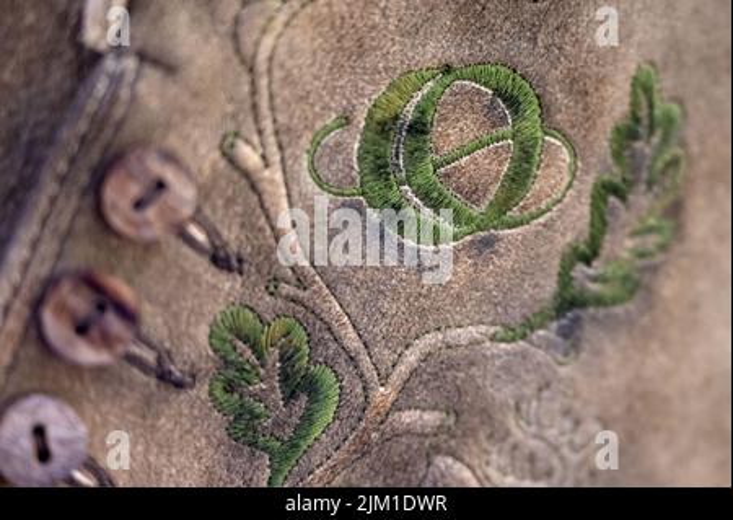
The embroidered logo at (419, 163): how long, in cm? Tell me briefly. It's 4.8cm long.
